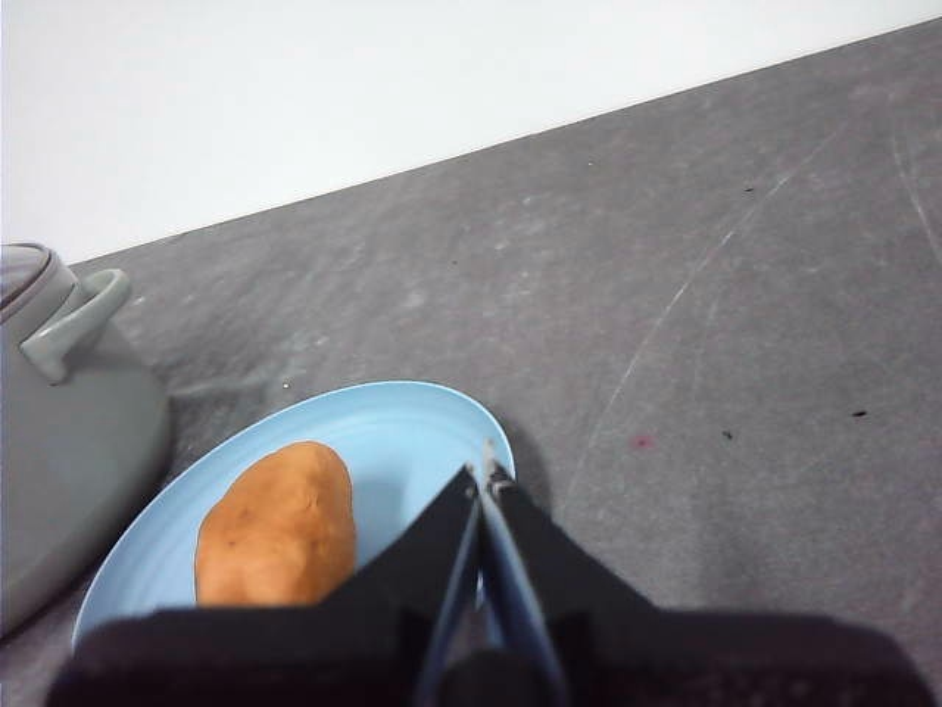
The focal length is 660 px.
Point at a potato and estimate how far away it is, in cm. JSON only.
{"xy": [275, 526], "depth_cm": 24.9}
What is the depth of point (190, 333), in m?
0.579
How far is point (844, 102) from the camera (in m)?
0.538
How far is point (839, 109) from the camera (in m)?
0.530
